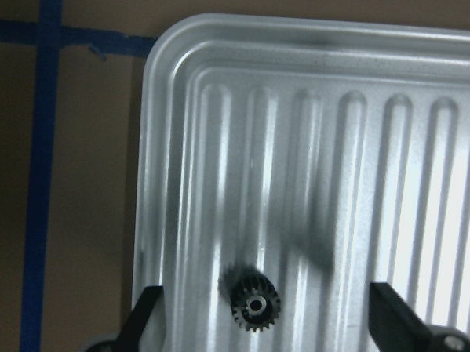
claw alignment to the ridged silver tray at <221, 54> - 19 millimeters to the left, 105 millimeters up
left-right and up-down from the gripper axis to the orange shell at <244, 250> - orange shell not found
